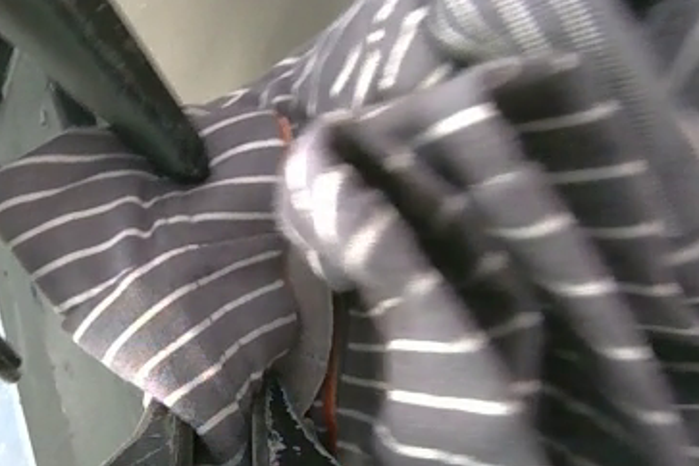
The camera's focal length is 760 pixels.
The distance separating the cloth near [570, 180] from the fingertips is 8.9 cm.
